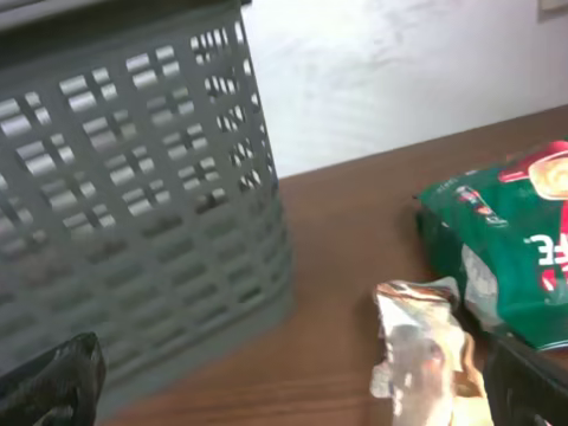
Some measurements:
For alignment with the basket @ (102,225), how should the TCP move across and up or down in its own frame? left by 12.0 centimetres, down by 3.5 centimetres
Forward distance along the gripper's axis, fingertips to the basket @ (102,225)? 13.9 centimetres
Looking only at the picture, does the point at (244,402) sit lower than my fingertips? yes
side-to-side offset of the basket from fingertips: left by 12.0 centimetres
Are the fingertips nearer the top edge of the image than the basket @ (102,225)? no
